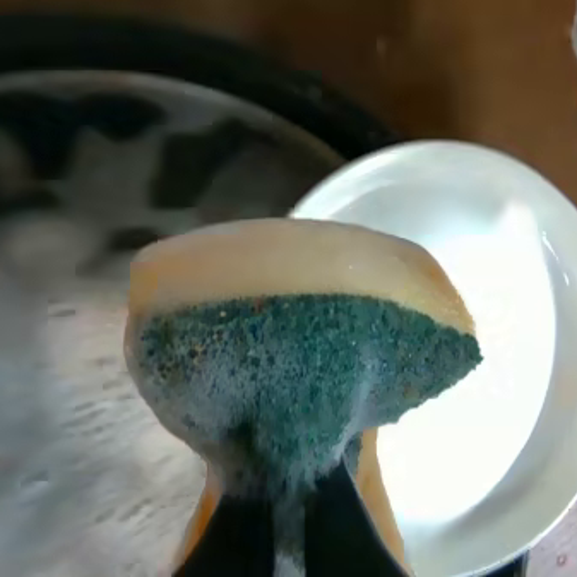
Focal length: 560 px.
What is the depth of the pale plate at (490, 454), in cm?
25.3
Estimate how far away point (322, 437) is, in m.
0.078
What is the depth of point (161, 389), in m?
0.079
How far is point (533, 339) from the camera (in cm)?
28.1
